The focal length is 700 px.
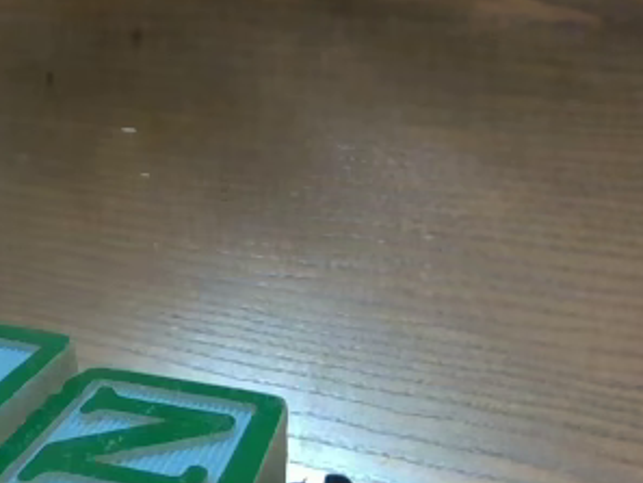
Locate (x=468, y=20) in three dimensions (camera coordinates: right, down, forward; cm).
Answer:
(5.0, -7.5, 24.4)

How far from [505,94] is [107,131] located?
5.65 inches

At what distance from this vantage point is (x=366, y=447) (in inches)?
9.85

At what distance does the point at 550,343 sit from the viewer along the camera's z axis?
24.1 centimetres

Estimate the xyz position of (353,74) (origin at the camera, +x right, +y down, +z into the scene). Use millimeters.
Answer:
(11, -58, 250)

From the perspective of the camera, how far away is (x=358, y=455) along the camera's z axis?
0.822ft

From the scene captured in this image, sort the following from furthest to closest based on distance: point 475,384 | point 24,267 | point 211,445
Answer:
1. point 24,267
2. point 475,384
3. point 211,445

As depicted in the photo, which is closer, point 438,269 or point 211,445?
point 211,445

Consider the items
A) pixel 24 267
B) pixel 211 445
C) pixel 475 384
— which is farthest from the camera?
pixel 24 267

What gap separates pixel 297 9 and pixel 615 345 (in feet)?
0.52

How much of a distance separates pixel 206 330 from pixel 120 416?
0.16m

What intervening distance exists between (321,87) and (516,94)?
0.07 metres

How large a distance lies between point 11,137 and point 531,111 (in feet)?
0.63

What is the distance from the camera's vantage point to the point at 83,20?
26.3cm

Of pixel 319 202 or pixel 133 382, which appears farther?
pixel 319 202

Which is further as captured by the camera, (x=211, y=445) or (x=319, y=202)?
(x=319, y=202)

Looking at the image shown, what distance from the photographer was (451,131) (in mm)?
245

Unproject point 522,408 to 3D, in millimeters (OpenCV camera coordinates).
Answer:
(70, 58, 243)

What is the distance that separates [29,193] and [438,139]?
0.506 ft

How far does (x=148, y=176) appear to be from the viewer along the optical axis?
0.852 feet

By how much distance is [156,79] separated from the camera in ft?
0.85

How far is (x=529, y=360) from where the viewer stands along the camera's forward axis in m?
0.24

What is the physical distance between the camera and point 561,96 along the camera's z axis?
0.789 ft
